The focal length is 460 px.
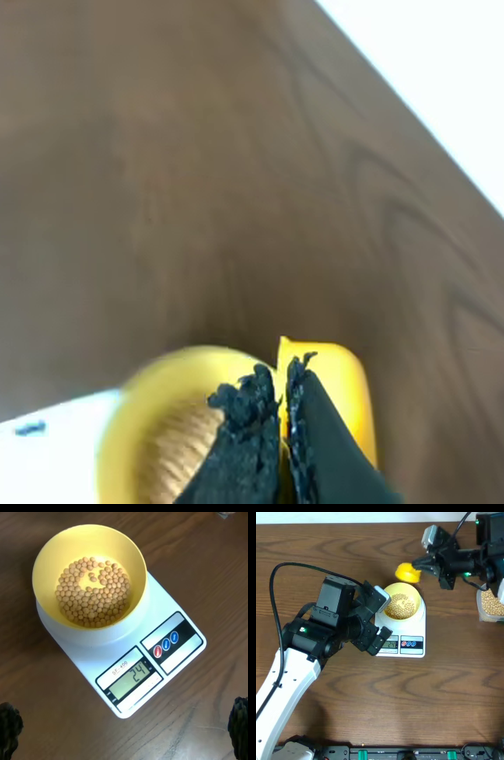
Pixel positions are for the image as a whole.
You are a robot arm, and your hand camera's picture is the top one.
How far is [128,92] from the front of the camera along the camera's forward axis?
22.48 inches

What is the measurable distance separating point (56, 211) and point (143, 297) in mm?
139

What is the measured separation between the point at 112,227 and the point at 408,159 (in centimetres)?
32.4

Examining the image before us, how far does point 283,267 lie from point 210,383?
0.152 meters

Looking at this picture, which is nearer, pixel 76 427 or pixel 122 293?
pixel 76 427

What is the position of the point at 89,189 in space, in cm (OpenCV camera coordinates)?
(-16.7, -6.4, 47.3)

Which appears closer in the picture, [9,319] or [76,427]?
[76,427]

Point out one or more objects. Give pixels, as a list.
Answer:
- yellow scoop (332, 392)

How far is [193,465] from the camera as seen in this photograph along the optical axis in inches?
10.81

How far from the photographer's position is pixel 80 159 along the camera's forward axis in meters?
0.500

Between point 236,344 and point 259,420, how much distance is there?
11.65 inches

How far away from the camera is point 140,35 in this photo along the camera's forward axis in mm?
653

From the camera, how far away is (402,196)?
46.6cm

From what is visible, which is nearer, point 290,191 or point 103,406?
point 103,406

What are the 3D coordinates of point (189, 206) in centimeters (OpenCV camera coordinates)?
(-6.2, -4.6, 45.9)

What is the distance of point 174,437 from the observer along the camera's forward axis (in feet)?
0.929

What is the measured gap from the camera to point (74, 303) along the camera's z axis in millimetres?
394

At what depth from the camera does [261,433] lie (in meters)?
0.074
